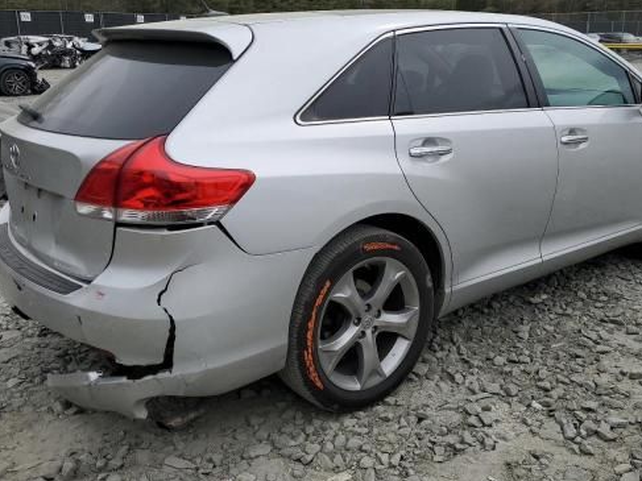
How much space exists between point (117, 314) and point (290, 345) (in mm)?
623

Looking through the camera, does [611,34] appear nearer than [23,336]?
No

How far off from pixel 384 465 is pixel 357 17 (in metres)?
1.83

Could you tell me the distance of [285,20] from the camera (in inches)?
111

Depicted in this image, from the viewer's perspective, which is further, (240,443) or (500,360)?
(500,360)

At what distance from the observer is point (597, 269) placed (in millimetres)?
4401

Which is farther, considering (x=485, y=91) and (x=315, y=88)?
(x=485, y=91)

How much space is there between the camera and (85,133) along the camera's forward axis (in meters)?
2.49

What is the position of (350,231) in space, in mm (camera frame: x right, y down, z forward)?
(111, -35, 2613)

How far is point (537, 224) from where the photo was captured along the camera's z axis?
3.34 metres

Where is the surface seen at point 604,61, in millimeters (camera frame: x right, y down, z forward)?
(1622, -1026, 3859)

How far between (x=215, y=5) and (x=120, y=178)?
144ft

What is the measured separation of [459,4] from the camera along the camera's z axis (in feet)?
198

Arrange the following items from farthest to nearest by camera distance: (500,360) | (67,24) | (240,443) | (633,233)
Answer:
(67,24)
(633,233)
(500,360)
(240,443)

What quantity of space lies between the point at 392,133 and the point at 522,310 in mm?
1606

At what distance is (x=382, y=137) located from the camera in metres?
2.69

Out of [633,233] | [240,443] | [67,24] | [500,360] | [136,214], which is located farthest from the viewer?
[67,24]

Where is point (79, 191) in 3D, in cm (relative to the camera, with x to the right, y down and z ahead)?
(-82, -17, 238)

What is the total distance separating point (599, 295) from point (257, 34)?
258 centimetres

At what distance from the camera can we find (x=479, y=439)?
2.71m

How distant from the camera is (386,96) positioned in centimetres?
280

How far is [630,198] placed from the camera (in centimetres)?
387

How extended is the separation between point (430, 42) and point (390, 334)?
1304 mm
